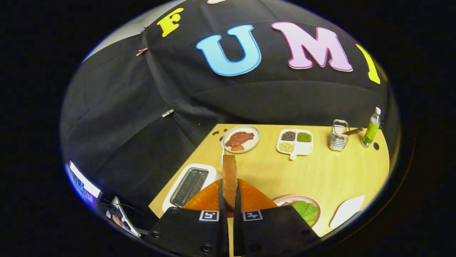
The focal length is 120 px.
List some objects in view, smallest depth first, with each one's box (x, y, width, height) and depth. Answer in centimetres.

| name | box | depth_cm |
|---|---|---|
| white plate | [273, 195, 48, 32] | 26.8 |
| white divided tray | [276, 129, 38, 31] | 43.5 |
| blue letter U | [196, 25, 65, 51] | 46.1 |
| white plate | [222, 125, 38, 28] | 58.1 |
| red meat slice | [226, 131, 28, 16] | 61.5 |

